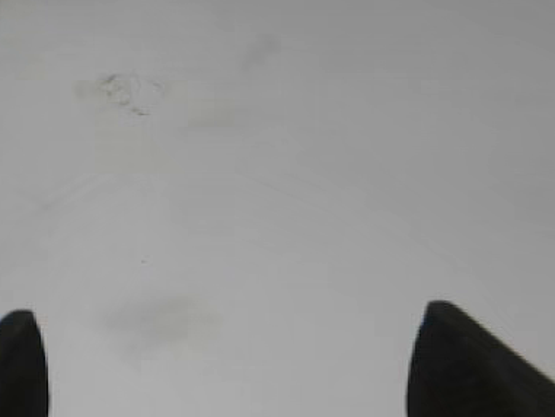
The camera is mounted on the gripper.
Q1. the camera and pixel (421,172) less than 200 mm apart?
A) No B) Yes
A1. A)

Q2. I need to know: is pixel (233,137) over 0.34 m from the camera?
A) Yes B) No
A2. A)

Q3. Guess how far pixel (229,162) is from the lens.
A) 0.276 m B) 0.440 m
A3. B)

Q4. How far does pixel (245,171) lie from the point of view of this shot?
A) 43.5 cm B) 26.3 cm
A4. A)

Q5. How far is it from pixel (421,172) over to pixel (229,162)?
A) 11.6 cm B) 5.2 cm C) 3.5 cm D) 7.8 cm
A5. A)

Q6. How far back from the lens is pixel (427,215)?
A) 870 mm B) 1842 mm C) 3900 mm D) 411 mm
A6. D)

